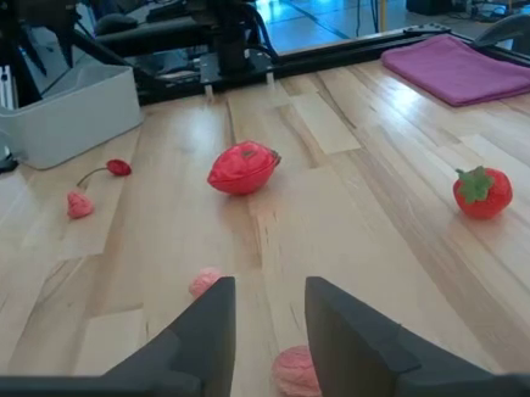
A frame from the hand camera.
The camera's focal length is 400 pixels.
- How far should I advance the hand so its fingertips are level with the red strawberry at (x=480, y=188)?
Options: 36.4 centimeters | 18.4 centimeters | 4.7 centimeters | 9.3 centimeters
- 18.4 centimeters
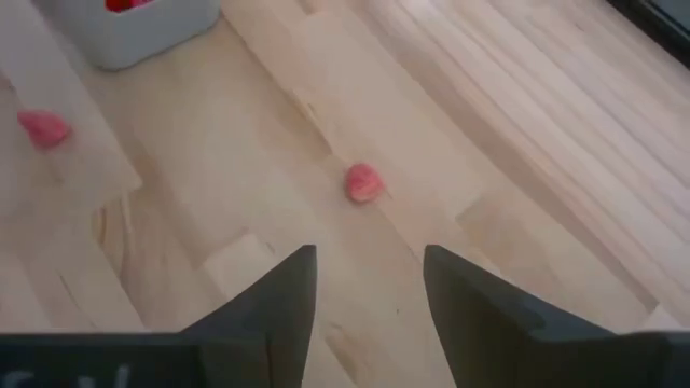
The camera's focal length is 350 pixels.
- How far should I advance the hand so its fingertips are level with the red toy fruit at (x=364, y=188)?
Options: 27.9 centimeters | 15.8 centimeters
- 15.8 centimeters
